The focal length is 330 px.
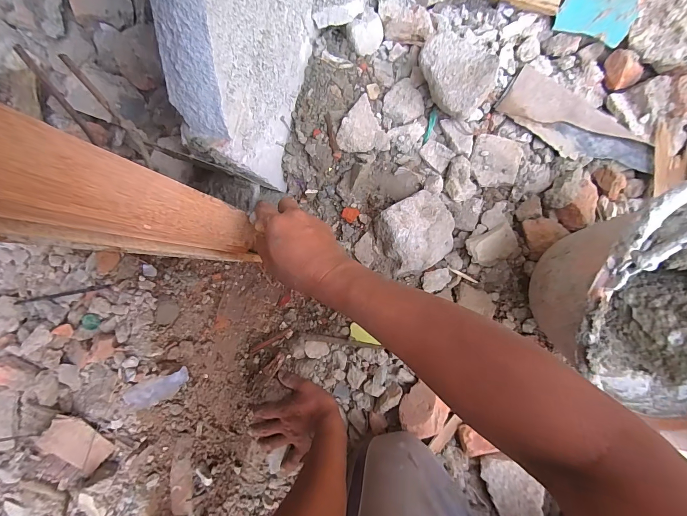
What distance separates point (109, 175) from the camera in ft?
0.703

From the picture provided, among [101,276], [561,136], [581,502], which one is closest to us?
[581,502]

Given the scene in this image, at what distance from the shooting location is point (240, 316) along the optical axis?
582mm

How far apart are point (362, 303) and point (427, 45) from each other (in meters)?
0.378

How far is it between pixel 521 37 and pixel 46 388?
0.984 meters

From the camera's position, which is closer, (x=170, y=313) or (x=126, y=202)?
(x=126, y=202)

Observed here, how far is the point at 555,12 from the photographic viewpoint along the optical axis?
500 millimetres

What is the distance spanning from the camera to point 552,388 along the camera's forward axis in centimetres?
18.9

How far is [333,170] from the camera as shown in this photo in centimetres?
52.4

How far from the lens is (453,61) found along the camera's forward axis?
0.442 m

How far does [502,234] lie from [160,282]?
0.572m

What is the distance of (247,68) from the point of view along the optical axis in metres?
0.360

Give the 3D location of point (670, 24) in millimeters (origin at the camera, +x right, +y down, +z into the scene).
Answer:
(475, -337, 473)

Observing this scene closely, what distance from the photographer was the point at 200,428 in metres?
0.591

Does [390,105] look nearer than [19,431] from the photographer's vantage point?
Yes

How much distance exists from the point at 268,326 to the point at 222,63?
1.313ft

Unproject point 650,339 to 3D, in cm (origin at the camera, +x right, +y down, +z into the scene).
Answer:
(37.0, 9.8, 39.3)

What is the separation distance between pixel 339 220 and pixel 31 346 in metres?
0.570

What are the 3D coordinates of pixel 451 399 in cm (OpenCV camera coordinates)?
(7.9, 10.3, 23.8)

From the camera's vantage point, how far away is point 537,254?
495 mm

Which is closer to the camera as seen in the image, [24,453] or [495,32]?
[495,32]

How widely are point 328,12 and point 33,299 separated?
2.251 ft

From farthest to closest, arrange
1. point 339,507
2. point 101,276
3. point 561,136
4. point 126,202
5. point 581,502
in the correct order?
1. point 101,276
2. point 561,136
3. point 339,507
4. point 126,202
5. point 581,502
